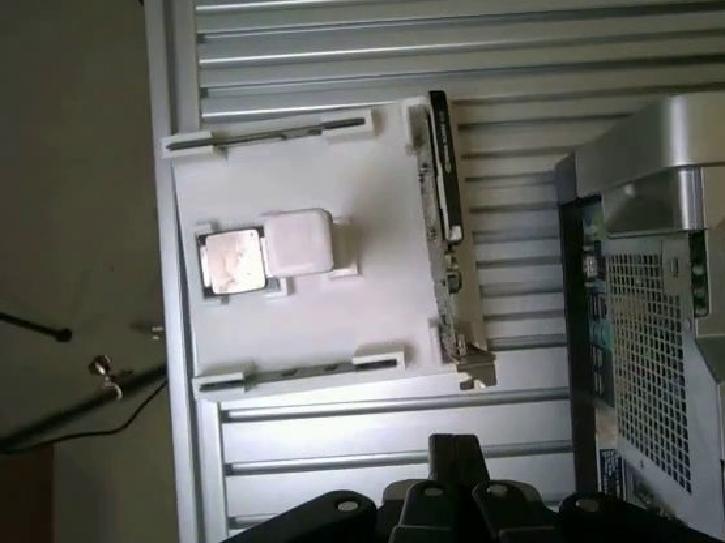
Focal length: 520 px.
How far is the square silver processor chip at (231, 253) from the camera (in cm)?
35.2
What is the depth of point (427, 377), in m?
0.377
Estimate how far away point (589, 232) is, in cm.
34.3
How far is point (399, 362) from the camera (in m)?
0.347
